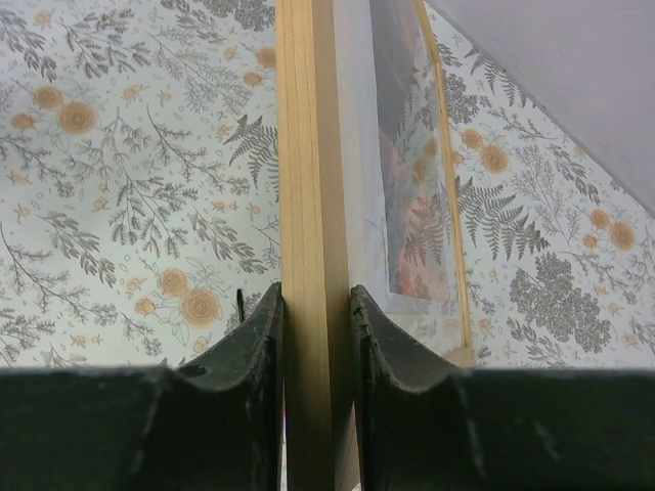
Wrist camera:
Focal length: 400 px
Input: If you measured from the camera, would the surface at 537,275 or the surface at 348,390 be closer?
Output: The closer one is the surface at 348,390.
Input: If you measured from the camera, would the surface at 165,49 or the surface at 340,430 be closer?
Output: The closer one is the surface at 340,430.
Input: If you measured from the camera, would the surface at 418,364 or the surface at 150,68 be closer?
Output: The closer one is the surface at 418,364.
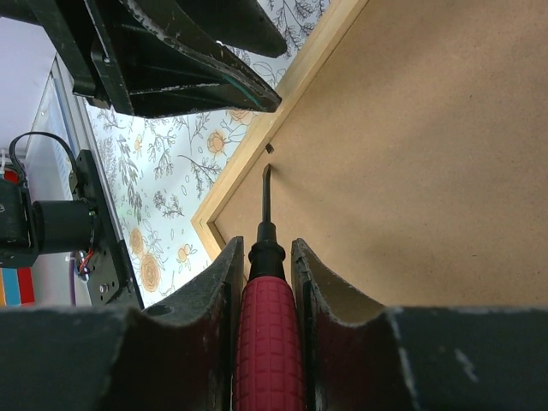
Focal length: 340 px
Input: If you measured from the camera, would the surface at 145,94 or the surface at 110,140 be closer?
Output: The closer one is the surface at 145,94.
Input: If you measured from the camera, would the surface at 170,203 or the surface at 469,74 be closer?
Output: The closer one is the surface at 469,74.
Input: If you measured from the camera, would the surface at 135,33 or the surface at 179,100 be closer?
Output: The closer one is the surface at 135,33.
